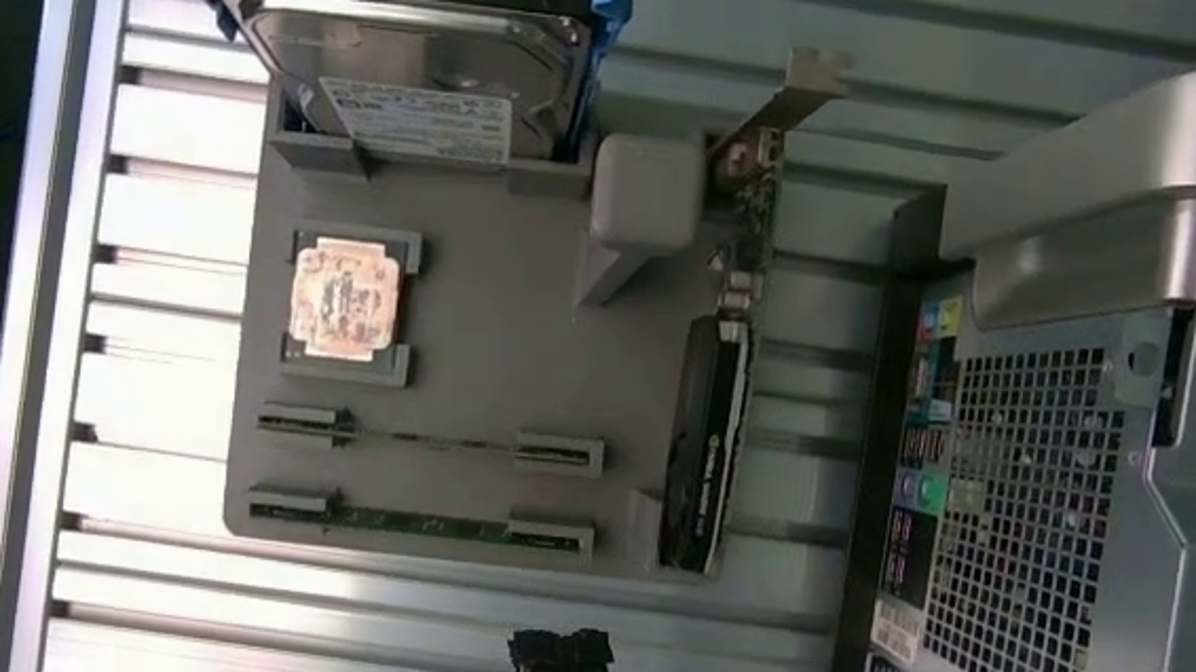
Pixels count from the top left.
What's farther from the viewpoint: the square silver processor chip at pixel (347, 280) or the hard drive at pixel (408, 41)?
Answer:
square silver processor chip
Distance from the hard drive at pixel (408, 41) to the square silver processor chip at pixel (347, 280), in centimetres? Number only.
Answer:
13.3
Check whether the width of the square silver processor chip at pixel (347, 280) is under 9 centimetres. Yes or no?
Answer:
Yes
